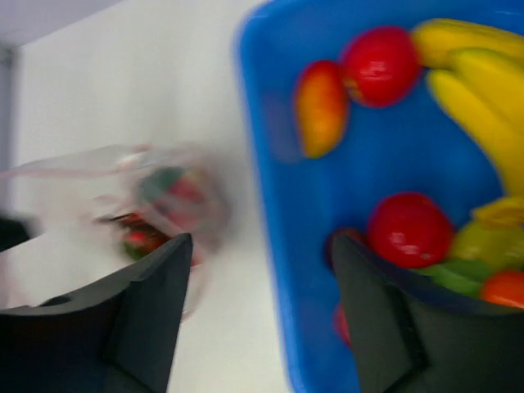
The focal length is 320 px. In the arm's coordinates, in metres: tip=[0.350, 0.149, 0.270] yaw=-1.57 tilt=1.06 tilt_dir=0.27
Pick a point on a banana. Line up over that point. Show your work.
Banana: pixel (437, 37)
Where the gripper would land: (355, 240)
Offset right in the picture: about 0.096 m
Offset up in the picture: about 0.195 m
Picture right, in the arm's axes = (cos(yaw), sin(yaw)) = (cos(-1.57), sin(-1.57)) = (0.001, -1.000)
Picture up, in the arm's axes = (-sin(yaw), cos(yaw)) = (1.000, 0.001)
Move = offset right * picture right + offset up * picture up = 0.096 * (0.001, -1.000) + 0.195 * (1.000, 0.001) = (0.195, -0.096) m
Goal = tip + move = (0.350, 0.149) + (0.195, -0.096) = (0.545, 0.053) m
Length of the move = sqrt(0.195^2 + (-0.096)^2) = 0.217 m
Lined up already (within 0.02 m)? 0.217 >= 0.02, so no
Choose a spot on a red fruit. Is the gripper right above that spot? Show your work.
Red fruit: pixel (410, 232)
Where the gripper would land: (355, 240)
Offset right in the picture: about 0.061 m
Offset up in the picture: about 0.007 m
Picture right, in the arm's axes = (cos(yaw), sin(yaw)) = (cos(-1.57), sin(-1.57)) = (0.001, -1.000)
Picture up, in the arm's axes = (-sin(yaw), cos(yaw)) = (1.000, 0.001)
Move = offset right * picture right + offset up * picture up = 0.061 * (0.001, -1.000) + 0.007 * (1.000, 0.001) = (0.007, -0.061) m
Goal = tip + move = (0.350, 0.149) + (0.007, -0.061) = (0.357, 0.088) m
Length of the move = sqrt(0.007^2 + (-0.061)^2) = 0.061 m
Lined up (within 0.02 m)? 0.061 >= 0.02, so no
